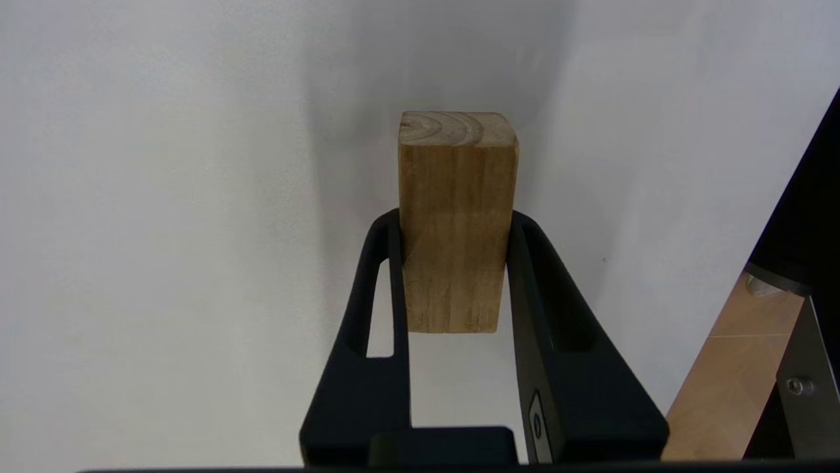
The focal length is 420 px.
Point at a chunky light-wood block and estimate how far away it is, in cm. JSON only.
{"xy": [455, 163], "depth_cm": 10.1}
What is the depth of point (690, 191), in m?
0.158
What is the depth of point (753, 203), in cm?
16.5
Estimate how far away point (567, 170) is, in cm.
14.8
